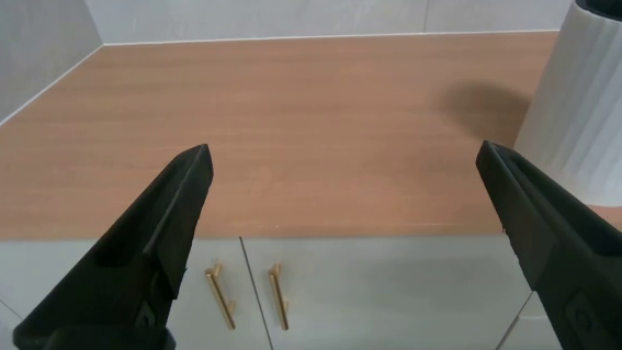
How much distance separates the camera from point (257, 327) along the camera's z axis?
2.006 ft

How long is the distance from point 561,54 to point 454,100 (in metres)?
0.239

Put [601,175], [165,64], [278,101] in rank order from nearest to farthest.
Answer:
[601,175], [278,101], [165,64]

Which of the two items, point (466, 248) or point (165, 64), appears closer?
point (466, 248)

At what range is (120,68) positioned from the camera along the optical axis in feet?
2.570

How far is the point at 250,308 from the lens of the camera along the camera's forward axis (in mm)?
562

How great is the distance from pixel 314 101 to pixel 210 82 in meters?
0.226

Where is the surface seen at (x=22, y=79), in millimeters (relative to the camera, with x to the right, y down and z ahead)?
(-543, -180, 672)

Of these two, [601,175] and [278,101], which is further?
[278,101]

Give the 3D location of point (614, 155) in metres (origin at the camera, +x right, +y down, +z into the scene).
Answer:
(0.328, -0.021, 0.368)

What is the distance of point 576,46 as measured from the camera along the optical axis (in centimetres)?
35.4

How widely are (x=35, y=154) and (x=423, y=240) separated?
0.575 m

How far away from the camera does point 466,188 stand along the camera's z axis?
43.7 centimetres

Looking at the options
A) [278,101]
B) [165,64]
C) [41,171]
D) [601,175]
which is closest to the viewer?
[601,175]

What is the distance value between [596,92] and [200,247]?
0.468 m

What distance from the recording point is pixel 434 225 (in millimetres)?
397

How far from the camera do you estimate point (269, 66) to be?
0.760 metres

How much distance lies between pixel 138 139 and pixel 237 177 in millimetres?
196

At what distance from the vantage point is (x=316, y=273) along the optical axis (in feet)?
1.589

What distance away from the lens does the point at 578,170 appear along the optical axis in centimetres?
39.6

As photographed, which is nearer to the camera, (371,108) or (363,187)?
(363,187)

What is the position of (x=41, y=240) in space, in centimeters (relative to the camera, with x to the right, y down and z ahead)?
(-31.6, 7.7, 42.0)

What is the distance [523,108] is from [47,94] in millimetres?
880
